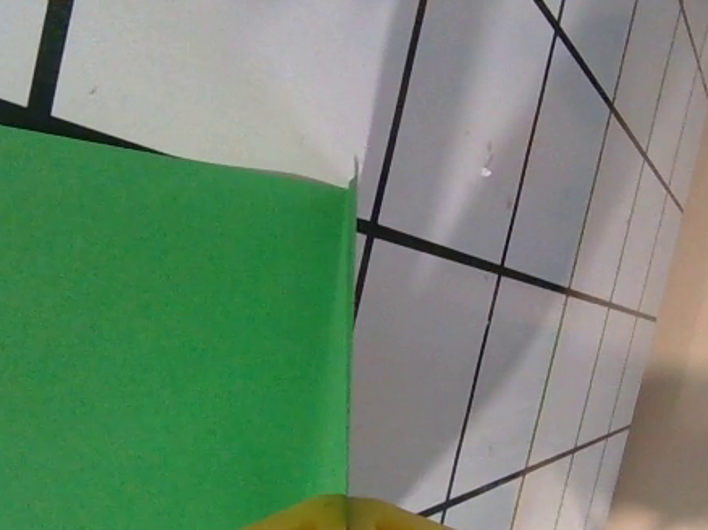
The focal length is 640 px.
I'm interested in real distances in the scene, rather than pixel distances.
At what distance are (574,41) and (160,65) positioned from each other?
0.221m

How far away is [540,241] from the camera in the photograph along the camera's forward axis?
296 mm

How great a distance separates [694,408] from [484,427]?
44.7 centimetres

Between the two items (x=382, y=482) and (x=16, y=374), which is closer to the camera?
(x=16, y=374)

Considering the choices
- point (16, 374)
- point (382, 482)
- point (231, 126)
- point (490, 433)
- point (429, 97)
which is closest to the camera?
point (16, 374)

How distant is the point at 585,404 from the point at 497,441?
0.511ft

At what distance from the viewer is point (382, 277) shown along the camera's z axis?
19.0 cm

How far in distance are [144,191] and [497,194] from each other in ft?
0.524

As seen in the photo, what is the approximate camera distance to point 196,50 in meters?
0.121

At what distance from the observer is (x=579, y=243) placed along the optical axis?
34.7 cm

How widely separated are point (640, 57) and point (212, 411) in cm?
34.4

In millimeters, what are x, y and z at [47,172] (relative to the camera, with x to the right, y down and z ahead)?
(-49, -15, 101)

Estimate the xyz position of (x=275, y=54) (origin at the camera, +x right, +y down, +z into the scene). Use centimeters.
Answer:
(-1.7, -4.5, 13.8)

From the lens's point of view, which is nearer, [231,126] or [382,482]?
[231,126]

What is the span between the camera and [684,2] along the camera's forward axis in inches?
17.09

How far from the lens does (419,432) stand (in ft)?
0.755

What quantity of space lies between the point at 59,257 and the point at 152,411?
3.7 centimetres

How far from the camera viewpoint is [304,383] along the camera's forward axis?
158mm

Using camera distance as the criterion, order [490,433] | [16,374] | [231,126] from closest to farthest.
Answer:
[16,374] < [231,126] < [490,433]

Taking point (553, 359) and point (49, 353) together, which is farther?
point (553, 359)

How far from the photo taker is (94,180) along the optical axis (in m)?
0.108

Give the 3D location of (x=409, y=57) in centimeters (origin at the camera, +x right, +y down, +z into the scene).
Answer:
(1.5, -5.8, 18.1)

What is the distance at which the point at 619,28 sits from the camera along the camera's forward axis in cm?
33.1
